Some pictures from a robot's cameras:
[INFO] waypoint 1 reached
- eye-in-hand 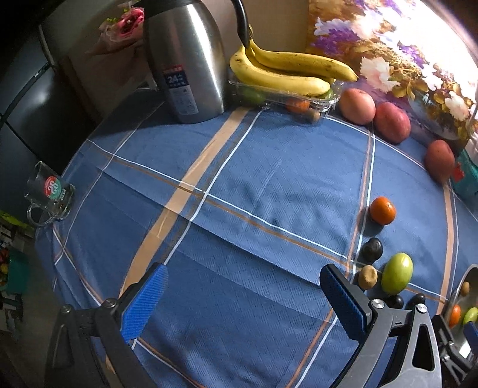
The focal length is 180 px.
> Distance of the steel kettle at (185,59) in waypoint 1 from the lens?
That's 18.5cm.
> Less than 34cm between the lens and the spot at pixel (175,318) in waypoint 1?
Yes
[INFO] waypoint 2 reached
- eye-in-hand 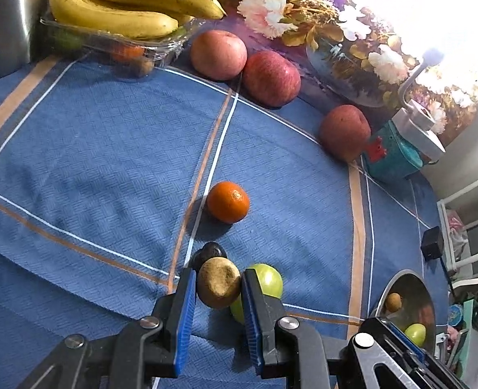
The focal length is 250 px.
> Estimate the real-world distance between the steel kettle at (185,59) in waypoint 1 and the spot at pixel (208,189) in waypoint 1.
Looks like 19.5cm.
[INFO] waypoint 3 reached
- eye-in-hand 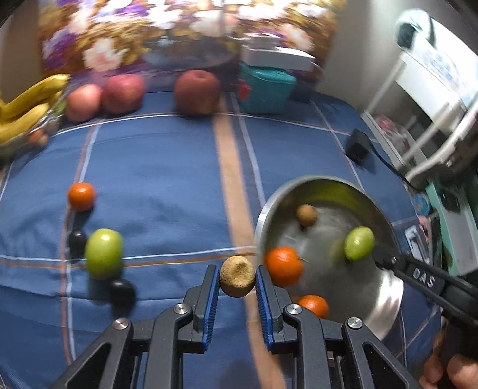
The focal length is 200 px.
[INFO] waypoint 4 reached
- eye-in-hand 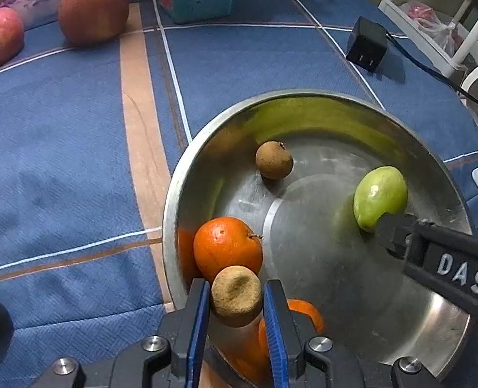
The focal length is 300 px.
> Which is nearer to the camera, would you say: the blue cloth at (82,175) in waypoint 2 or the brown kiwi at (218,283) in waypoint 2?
The brown kiwi is closest.
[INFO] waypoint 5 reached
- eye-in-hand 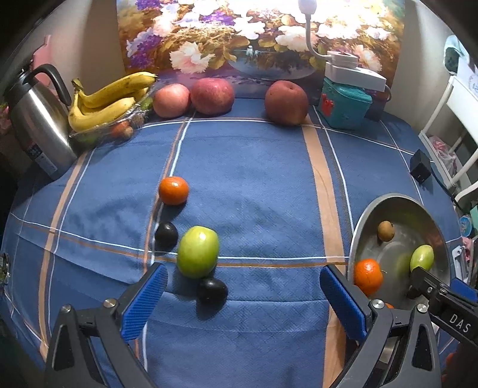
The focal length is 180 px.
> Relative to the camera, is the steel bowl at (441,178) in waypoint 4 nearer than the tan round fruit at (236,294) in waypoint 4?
No
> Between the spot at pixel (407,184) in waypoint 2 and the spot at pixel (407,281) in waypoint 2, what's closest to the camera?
The spot at pixel (407,281) in waypoint 2 is in front.
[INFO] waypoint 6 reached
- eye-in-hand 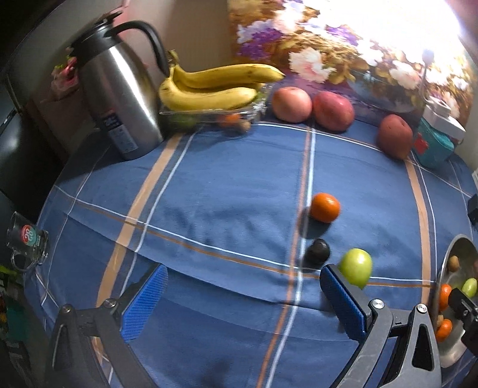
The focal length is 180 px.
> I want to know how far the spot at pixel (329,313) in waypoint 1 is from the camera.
I'd say 15.9cm.
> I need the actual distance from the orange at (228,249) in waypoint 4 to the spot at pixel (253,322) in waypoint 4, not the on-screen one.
Looks like 5.1cm.
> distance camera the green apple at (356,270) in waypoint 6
The green apple at (356,270) in waypoint 6 sits about 14.5cm away.
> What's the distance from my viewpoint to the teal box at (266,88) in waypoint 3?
29.8cm or so.
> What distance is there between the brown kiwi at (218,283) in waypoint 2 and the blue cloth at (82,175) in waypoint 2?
Estimated: 14.9cm.
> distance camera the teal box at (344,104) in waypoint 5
Close to 23.9cm.
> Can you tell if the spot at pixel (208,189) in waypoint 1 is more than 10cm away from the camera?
Yes
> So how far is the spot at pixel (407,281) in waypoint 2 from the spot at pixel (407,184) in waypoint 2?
My estimate is 25.7cm.
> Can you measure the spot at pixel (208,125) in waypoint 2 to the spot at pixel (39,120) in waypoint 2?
About 18.0cm, straight-line.
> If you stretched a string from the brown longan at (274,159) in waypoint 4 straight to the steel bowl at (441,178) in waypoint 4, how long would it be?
I get 14.9cm.
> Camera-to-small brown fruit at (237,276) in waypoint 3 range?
Around 11.3cm.
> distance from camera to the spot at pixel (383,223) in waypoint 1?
Looks like 17.6cm.
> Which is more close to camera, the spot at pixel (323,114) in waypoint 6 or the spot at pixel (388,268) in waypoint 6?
The spot at pixel (388,268) in waypoint 6 is closer.
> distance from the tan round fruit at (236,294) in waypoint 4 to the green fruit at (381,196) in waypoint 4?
I'd say 12.3cm.
